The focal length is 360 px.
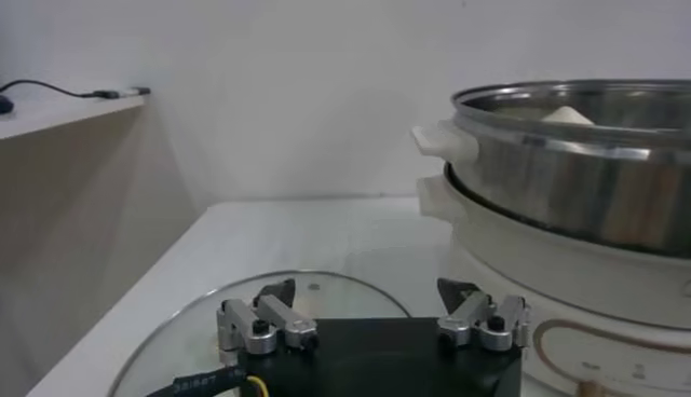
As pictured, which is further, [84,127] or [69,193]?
[69,193]

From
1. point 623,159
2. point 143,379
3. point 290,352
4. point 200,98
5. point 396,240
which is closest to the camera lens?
point 290,352

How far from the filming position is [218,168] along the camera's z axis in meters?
0.682

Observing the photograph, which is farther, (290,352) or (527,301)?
(527,301)

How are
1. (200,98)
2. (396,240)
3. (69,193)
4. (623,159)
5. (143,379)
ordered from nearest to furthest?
1. (623,159)
2. (143,379)
3. (396,240)
4. (200,98)
5. (69,193)

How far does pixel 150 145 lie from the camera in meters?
0.669

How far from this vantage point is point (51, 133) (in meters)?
0.663

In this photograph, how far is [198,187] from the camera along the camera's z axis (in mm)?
699

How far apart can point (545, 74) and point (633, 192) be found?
45.9cm

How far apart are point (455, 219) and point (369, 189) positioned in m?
0.373

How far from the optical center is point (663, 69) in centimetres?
56.4

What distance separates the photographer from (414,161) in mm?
658

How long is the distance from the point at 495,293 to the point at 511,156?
0.123m

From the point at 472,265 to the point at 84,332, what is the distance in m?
0.962

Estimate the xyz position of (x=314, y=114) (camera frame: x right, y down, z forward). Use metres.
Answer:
(-0.061, -0.155, 0.634)

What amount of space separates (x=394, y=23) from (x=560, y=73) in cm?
28.6

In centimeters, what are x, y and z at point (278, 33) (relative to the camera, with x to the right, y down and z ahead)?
(-11.7, -27.7, 58.3)

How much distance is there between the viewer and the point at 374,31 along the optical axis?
0.574m

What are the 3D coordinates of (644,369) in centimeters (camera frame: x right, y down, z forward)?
(20.2, 11.5, 24.0)

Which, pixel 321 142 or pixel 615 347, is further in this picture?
pixel 321 142

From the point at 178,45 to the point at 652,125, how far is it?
683 mm

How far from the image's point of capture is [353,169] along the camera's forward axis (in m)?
0.671

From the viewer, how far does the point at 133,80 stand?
626 millimetres
